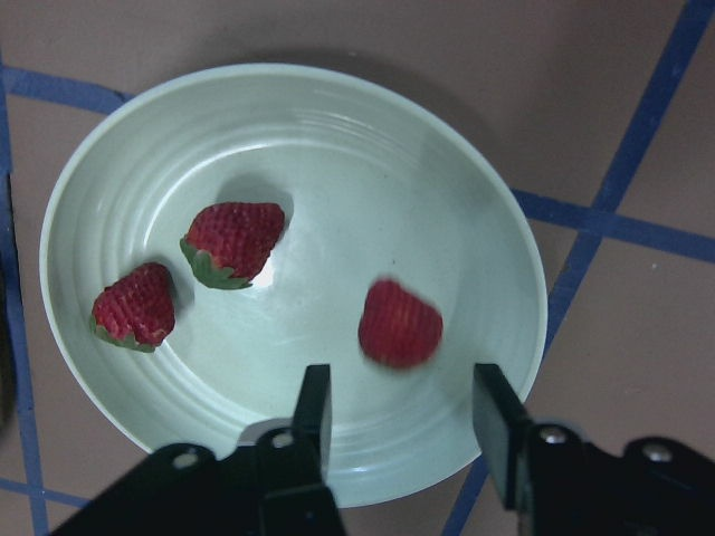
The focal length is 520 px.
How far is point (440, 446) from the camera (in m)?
0.235
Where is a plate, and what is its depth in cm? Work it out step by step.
Position in the image: (383, 192)
Endpoints: (48, 205), (542, 347)
Size in the image = √((542 − 48)² + (347 − 205)²) = 514 px
True size ≈ 19.1 cm
Depth = focal length × true size / size in the image = 520 × 19.1 / 514 = 19.3 cm
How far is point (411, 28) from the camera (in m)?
0.176
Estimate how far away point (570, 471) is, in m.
0.096
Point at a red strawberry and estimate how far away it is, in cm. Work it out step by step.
Position in the image: (400, 326)
Endpoints: (364, 308), (433, 350)
Size in the image = √((433 − 364)² + (350 − 308)²) = 81 px
True size ≈ 3.4 cm
Depth = focal length × true size / size in the image = 520 × 3.4 / 81 = 21.8 cm
